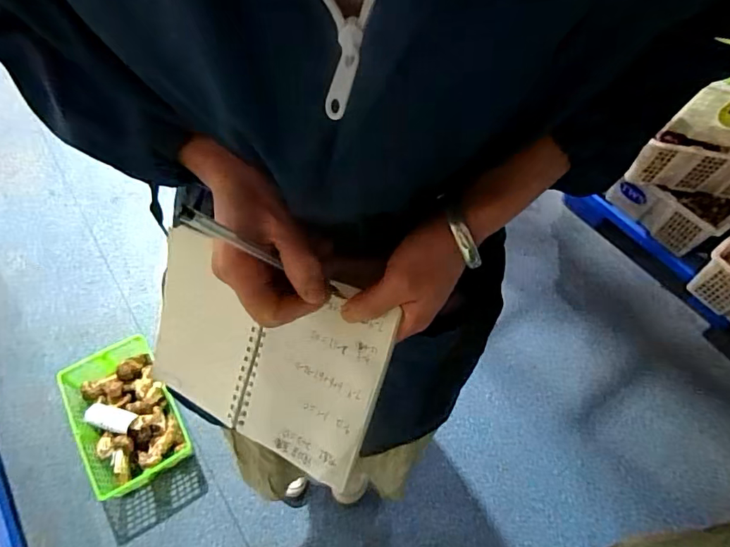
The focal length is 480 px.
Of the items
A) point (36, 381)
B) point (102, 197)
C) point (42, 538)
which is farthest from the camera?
point (102, 197)

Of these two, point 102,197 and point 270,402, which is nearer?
point 270,402

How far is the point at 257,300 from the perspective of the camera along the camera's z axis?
1.023ft

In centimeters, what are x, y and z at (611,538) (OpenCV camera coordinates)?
(56.4, 60.4, 109.9)

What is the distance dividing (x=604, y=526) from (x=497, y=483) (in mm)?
250

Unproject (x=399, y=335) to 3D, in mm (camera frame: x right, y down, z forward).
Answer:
(24, 44, 344)

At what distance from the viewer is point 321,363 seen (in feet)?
1.20

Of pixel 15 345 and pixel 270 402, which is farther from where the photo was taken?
pixel 15 345

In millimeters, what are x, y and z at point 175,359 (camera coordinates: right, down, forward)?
(-167, 75, 424)

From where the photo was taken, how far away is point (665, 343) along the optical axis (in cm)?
138.4

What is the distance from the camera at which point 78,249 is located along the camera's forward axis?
1.42m

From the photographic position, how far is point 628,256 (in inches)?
59.67

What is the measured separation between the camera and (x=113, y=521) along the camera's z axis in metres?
1.08

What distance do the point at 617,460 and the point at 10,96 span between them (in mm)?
2160

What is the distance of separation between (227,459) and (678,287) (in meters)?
1.36

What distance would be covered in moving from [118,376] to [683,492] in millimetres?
1408

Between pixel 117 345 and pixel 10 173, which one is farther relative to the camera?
pixel 10 173

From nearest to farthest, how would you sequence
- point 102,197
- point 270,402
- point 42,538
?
1. point 270,402
2. point 42,538
3. point 102,197

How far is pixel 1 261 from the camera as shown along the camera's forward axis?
4.532 ft

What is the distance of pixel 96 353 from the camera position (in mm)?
1207

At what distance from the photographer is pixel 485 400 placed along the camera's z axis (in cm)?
126.8

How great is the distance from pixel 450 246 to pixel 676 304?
1.42 meters

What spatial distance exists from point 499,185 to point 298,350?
0.626 ft
